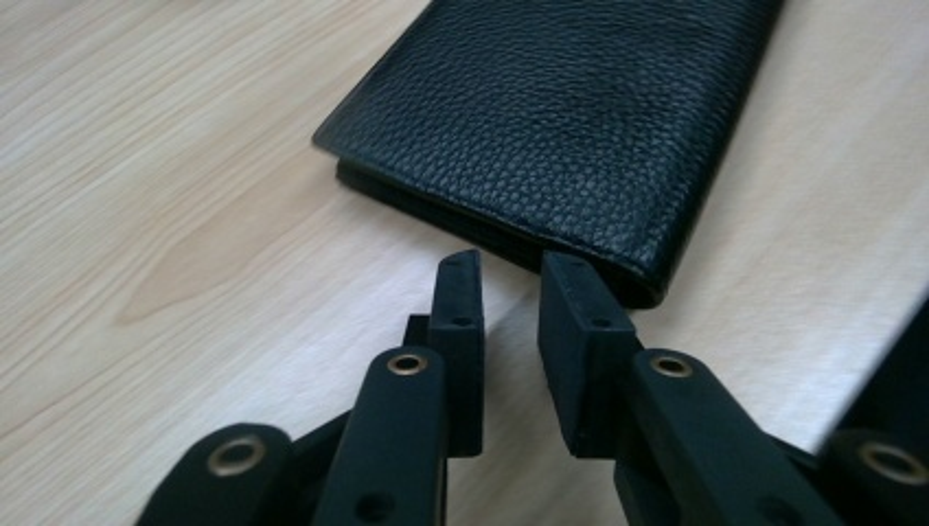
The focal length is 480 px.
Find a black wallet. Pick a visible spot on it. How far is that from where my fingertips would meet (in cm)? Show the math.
Where the fingertips would meet: at (505, 294), depth ≈ 11.4 cm
Black wallet: at (533, 126), depth ≈ 12.8 cm
Forward = object depth − fingertip depth = 12.8 − 11.4 = 1.4 cm
Right of the fingertips ≈ 0.9 cm
Down from the fingertips ≈ -4.4 cm
Total distance = √(forward² + right² + down²) = √(1.4² + 0.9² + (-4.4)²) = 4.7 cm
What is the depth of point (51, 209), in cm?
14.9
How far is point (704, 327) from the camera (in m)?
0.11
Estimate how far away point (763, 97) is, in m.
0.14
